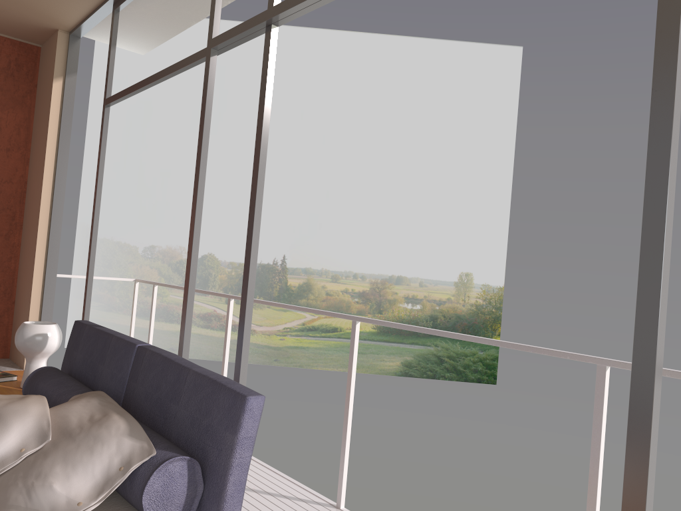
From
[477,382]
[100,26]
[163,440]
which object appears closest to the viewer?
[163,440]

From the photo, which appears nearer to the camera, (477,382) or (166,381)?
(166,381)

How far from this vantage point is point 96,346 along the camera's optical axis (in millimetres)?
2623

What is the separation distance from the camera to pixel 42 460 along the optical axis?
1.71 meters

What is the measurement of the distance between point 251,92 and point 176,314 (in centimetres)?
872

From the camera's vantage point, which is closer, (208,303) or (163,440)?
(163,440)

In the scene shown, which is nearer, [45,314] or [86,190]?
[45,314]

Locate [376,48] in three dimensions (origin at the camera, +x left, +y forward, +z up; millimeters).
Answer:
(-1335, 22136, 7776)

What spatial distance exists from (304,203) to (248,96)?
4517 mm

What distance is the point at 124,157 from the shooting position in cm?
2196

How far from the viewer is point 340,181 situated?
21986 millimetres

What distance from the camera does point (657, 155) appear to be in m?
1.27

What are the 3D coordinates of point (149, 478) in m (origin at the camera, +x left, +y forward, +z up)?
(0.52, 1.61, -0.61)

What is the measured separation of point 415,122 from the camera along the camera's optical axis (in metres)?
22.1

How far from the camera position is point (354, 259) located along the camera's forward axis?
2192cm

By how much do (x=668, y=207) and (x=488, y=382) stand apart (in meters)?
21.6

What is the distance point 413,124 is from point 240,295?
9.06 m

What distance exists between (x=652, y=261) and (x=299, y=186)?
2099 cm

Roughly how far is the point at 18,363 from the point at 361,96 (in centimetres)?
1870

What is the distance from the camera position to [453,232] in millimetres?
21961

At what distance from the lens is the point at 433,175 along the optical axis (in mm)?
22017

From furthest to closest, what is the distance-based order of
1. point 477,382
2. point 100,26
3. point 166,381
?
point 477,382 > point 100,26 > point 166,381

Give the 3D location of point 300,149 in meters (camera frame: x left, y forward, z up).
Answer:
(1.50, 22.02, 3.96)
